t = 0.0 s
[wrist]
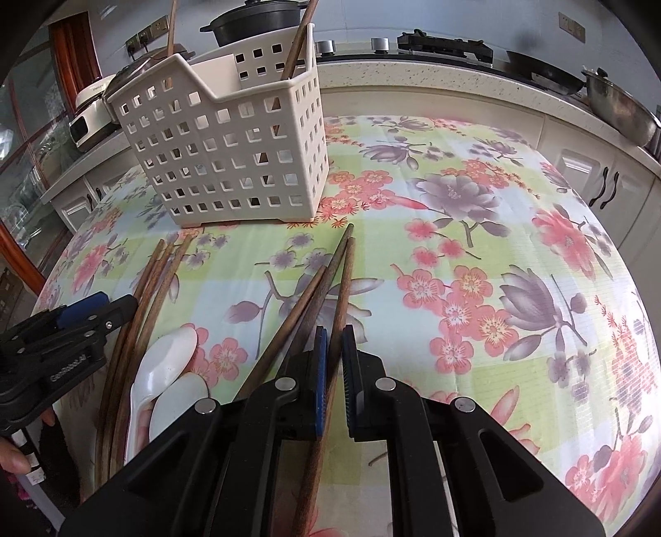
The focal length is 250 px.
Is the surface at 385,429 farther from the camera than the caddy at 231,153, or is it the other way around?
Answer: caddy at 231,153
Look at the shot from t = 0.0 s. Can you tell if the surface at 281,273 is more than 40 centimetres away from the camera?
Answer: nope
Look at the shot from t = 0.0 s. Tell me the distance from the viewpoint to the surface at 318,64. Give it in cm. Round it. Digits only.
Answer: 30
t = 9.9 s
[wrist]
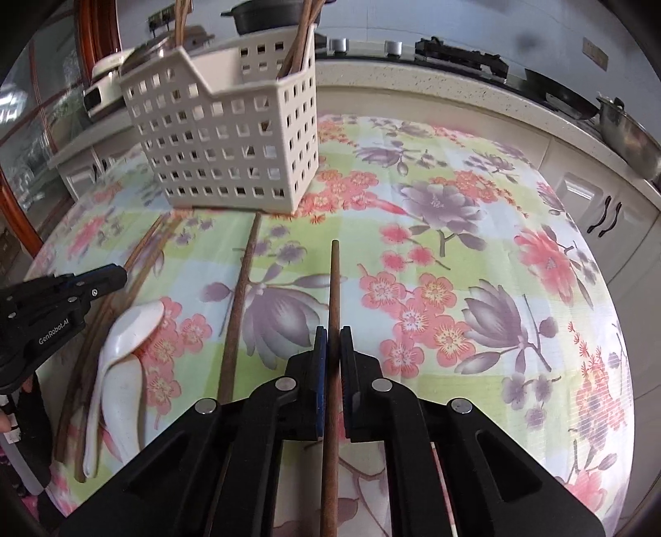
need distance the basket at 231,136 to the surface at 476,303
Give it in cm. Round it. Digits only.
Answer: 20
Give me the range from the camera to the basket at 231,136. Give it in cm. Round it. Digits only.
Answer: 15
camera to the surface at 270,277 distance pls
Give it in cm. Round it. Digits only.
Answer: 17
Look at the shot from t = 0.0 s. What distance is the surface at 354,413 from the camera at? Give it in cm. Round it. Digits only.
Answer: 7
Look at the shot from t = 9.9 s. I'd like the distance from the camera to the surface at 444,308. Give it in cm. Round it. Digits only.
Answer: 15
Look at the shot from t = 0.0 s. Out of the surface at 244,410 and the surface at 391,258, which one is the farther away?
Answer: surface at 391,258
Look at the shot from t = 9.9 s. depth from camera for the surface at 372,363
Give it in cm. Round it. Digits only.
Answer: 9
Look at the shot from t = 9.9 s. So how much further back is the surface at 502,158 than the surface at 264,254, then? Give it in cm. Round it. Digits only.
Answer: 11
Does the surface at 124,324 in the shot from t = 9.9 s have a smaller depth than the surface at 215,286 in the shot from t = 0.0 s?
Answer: yep
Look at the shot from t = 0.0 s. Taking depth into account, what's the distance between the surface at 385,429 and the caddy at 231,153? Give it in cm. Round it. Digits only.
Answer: 17
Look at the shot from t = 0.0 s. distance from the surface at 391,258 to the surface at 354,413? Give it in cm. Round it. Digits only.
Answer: 11
